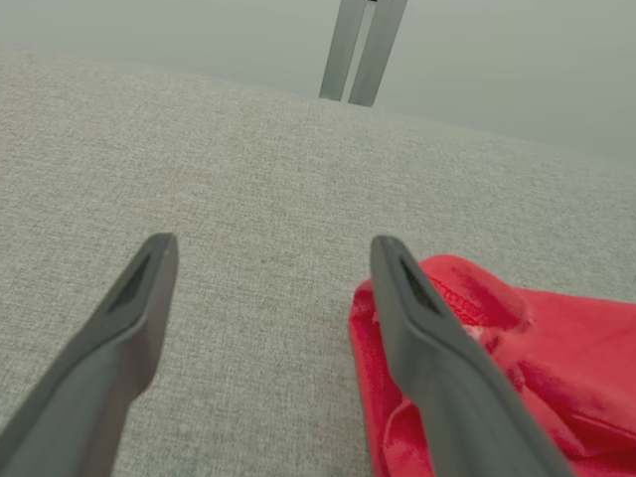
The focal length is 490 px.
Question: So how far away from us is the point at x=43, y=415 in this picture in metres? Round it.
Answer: 0.06 metres

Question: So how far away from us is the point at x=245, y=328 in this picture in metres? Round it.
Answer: 0.20 metres

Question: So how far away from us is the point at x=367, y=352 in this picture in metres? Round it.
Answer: 0.19 metres

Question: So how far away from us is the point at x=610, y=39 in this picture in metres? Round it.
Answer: 0.65 metres

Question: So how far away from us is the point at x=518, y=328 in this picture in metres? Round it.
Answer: 0.22 metres

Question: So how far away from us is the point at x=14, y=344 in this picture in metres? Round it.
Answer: 0.17 metres

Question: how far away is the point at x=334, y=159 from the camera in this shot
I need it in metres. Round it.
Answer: 0.31 metres

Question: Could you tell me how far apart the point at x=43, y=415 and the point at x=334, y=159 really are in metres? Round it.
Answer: 0.26 metres

